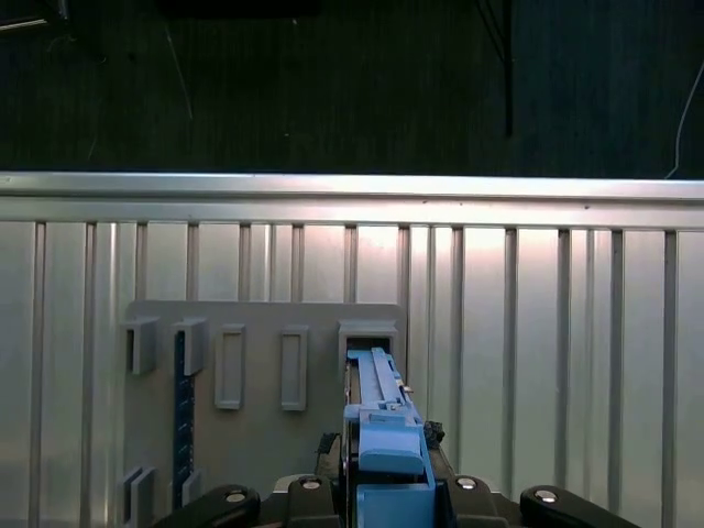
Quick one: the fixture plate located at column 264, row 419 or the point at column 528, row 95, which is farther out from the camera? The point at column 528, row 95
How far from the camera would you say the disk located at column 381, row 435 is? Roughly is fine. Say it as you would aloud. Twelve centimetres
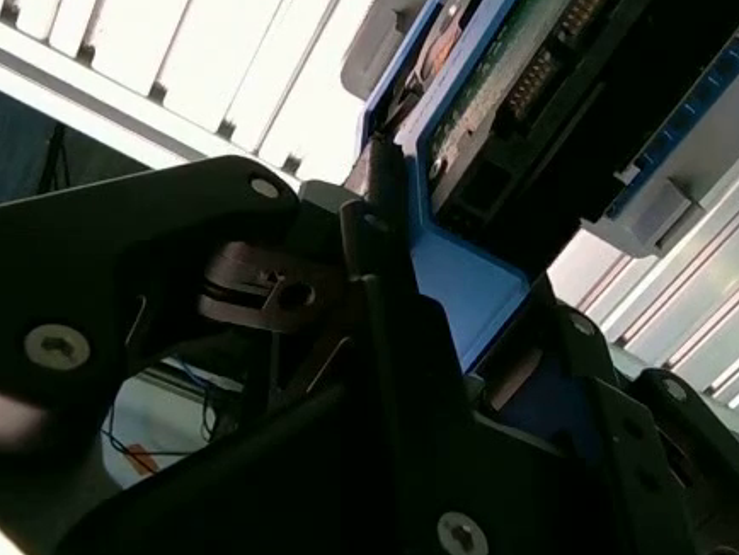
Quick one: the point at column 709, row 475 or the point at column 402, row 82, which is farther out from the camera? The point at column 402, row 82
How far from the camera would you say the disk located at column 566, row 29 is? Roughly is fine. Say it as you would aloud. Eleven centimetres
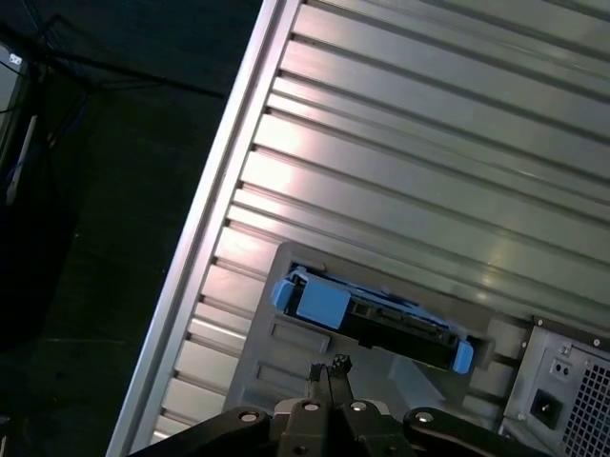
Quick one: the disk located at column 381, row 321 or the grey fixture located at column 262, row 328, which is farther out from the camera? The grey fixture
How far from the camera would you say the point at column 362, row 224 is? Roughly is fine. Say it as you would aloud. Thirty-seven centimetres
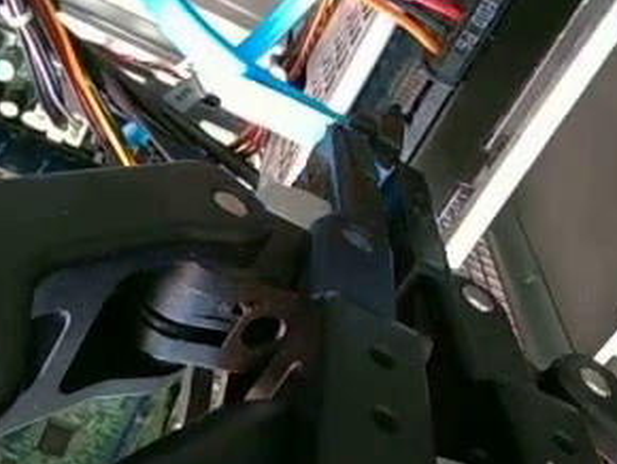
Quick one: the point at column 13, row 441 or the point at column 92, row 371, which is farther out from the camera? The point at column 13, row 441
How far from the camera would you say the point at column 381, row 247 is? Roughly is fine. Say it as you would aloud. Twelve centimetres
